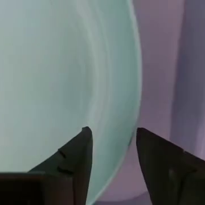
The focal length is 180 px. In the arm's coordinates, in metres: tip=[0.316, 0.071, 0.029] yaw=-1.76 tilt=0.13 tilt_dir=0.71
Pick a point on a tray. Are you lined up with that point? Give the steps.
Tray: at (163, 56)
Where the gripper would land: (114, 122)
Gap right in the image ≈ 0.031 m
Gap up in the image ≈ 0.044 m
Image right, in the arm's axes = (cos(yaw), sin(yaw)) = (cos(-1.76), sin(-1.76)) = (-0.188, -0.982)
Image up, in the arm's axes = (-sin(yaw), cos(yaw)) = (0.982, -0.188)
Move = gap right · image right + gap up · image up = 0.031 · (-0.188, -0.982) + 0.044 · (0.982, -0.188) = (0.037, -0.039) m
Target = tip + move = (0.316, 0.071) + (0.037, -0.039) = (0.353, 0.032) m
Length of the move = √(0.037² + (-0.039)²) = 0.054 m
Lined up (within 0.02 m)? 0.054 ≥ 0.02, so no
